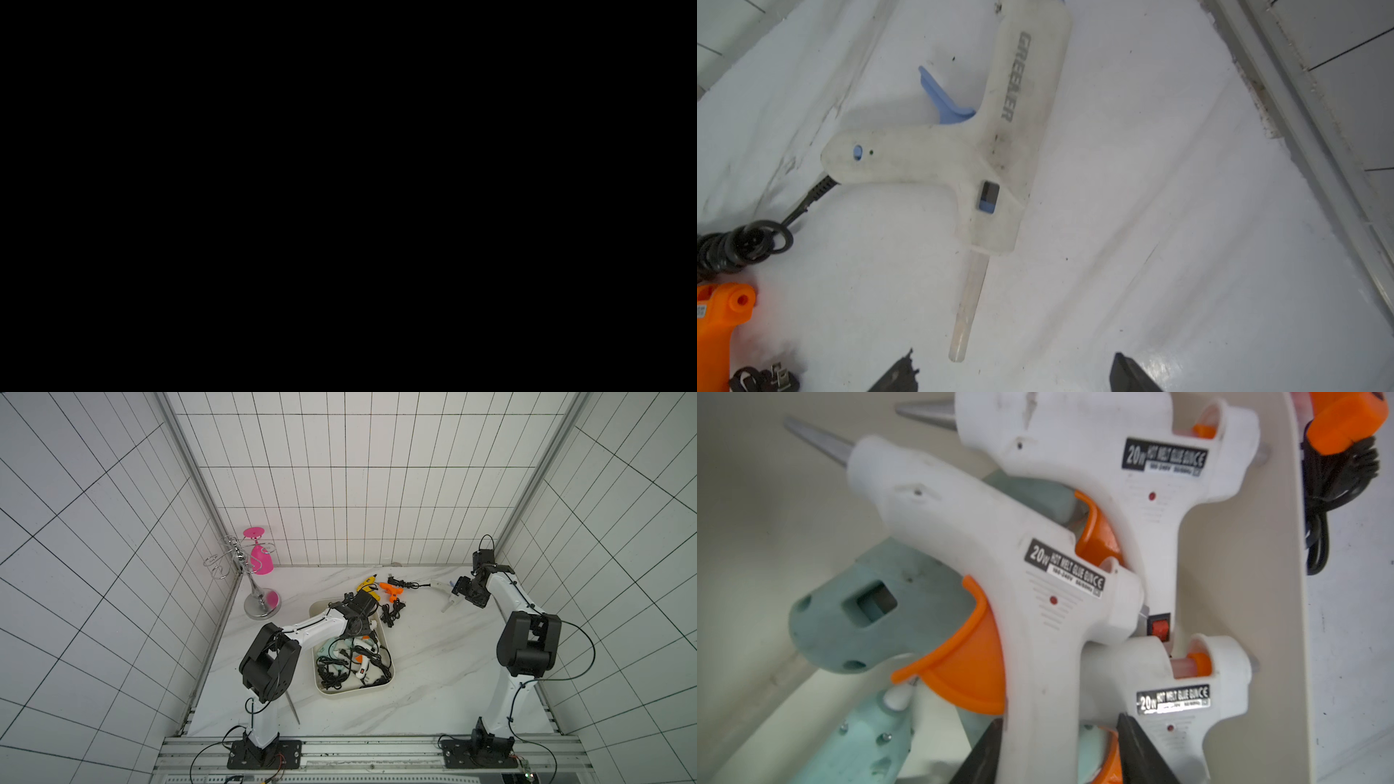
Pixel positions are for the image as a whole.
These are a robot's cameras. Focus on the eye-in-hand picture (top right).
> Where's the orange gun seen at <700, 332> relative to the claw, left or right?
left
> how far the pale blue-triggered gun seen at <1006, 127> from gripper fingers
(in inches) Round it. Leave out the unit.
4
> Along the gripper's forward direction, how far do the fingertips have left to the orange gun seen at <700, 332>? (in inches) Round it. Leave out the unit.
3
